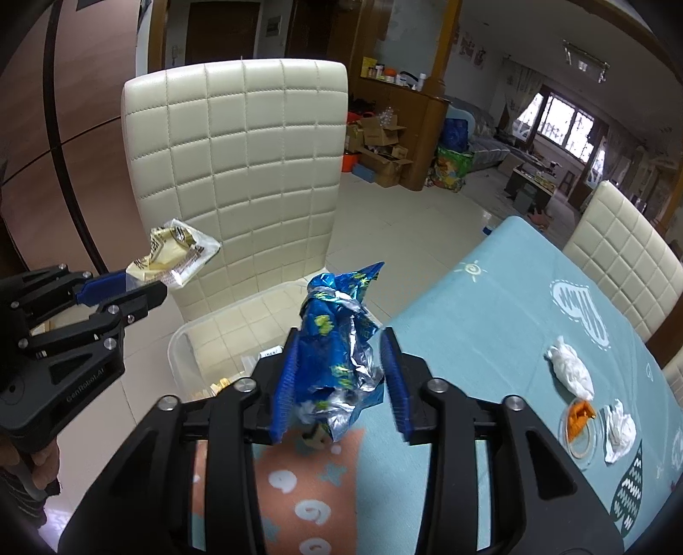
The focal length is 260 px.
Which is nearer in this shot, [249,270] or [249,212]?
[249,212]

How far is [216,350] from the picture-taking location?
0.470 m

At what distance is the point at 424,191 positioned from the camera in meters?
2.226

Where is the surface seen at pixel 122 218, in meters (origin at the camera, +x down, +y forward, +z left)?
(-0.266, 0.923, 1.050)

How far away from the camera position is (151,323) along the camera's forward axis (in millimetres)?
933

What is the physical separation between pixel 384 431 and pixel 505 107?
239.95 inches

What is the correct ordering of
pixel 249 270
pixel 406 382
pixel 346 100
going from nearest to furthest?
pixel 406 382 → pixel 346 100 → pixel 249 270

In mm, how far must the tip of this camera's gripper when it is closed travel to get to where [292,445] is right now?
87

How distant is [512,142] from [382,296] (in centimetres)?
507.0

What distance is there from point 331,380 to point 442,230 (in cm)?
190.8

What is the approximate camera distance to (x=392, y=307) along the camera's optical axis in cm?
124.3

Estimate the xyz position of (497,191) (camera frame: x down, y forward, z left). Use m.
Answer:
(-1.010, 2.700, -1.916)

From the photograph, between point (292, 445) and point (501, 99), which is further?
point (501, 99)

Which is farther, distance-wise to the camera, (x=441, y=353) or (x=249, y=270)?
(x=249, y=270)

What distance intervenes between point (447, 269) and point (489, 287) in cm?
129.8

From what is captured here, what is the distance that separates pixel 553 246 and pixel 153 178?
72.8 cm

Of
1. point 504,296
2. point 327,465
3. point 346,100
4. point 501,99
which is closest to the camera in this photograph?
point 327,465

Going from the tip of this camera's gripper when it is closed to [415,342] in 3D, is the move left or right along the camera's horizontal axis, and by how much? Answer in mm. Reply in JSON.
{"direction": "right", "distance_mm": 65}

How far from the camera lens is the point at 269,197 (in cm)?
45.6

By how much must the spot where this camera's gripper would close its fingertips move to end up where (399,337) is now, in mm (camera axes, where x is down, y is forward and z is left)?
(20, 96, -51)

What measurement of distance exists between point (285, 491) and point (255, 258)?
1.524ft

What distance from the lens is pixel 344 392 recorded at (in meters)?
0.083

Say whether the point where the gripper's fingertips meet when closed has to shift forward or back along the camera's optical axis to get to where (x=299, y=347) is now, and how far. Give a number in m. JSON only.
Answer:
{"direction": "back", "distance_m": 0.030}

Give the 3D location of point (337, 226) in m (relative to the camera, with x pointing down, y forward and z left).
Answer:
(-0.295, 1.620, 0.021)

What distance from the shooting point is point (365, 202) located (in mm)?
1886

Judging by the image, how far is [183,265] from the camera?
164 mm

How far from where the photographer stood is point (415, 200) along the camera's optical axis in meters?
2.041
